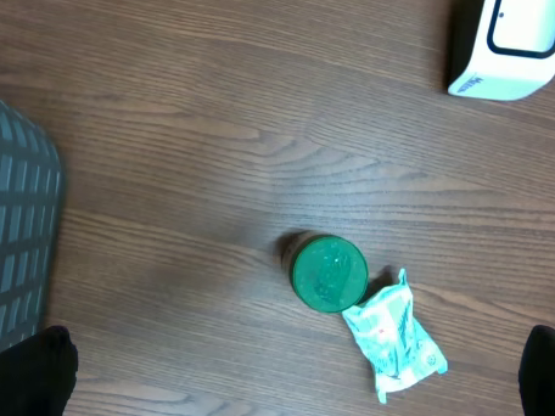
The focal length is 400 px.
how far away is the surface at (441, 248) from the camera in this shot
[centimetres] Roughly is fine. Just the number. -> 43
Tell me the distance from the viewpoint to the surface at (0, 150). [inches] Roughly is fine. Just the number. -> 10
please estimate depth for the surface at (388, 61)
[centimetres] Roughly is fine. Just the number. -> 43
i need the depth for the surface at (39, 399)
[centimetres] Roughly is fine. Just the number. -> 8
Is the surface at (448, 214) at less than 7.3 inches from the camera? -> no
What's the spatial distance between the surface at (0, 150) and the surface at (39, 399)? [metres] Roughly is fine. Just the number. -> 0.22
